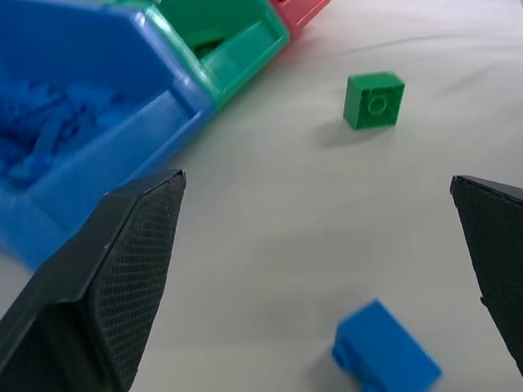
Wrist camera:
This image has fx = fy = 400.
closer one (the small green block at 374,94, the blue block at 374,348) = blue block
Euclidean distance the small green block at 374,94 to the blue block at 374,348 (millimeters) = 159
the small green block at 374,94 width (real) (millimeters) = 36
